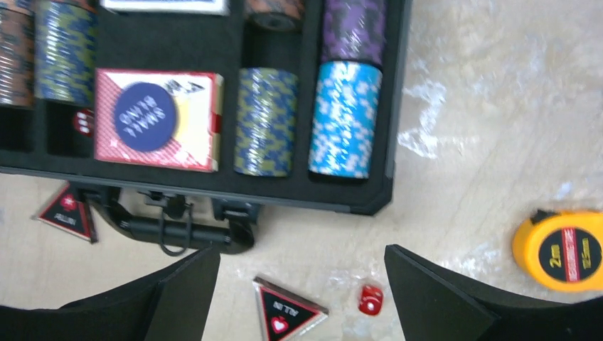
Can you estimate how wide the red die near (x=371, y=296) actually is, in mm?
About 18 millimetres
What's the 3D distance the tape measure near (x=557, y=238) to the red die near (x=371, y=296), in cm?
About 14.0 centimetres
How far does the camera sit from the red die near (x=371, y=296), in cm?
About 24.6 centimetres
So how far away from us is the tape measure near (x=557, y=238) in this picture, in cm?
About 21.6 centimetres
